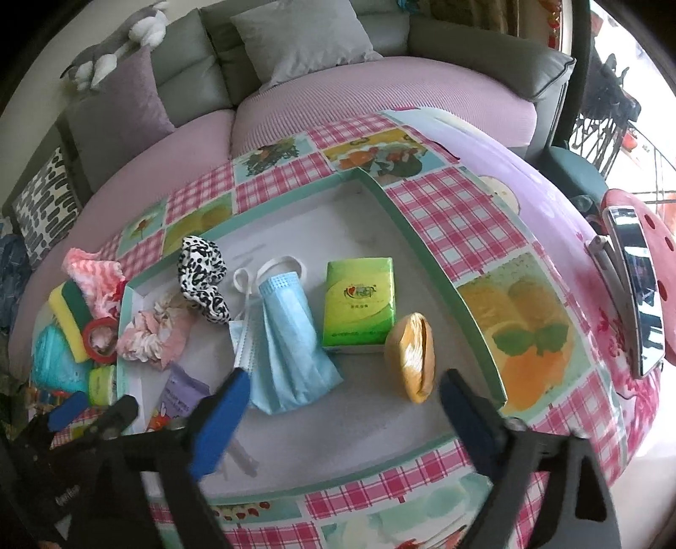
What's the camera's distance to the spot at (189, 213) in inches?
11.8 inches
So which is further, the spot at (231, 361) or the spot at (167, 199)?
the spot at (167, 199)
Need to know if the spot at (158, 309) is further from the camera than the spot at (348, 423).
yes
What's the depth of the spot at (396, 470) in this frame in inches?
5.3 inches
